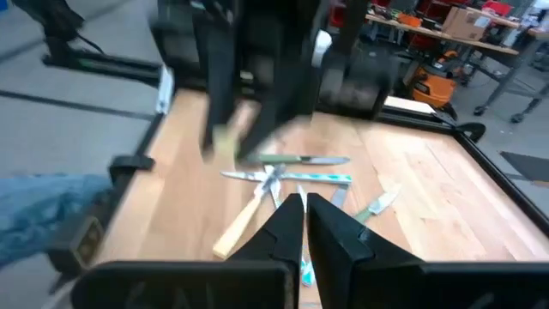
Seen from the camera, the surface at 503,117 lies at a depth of 3.37 metres.
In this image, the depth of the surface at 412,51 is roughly 3.00 metres.
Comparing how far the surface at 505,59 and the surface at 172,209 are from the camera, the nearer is the surface at 172,209.
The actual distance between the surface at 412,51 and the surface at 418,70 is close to 0.23 metres.
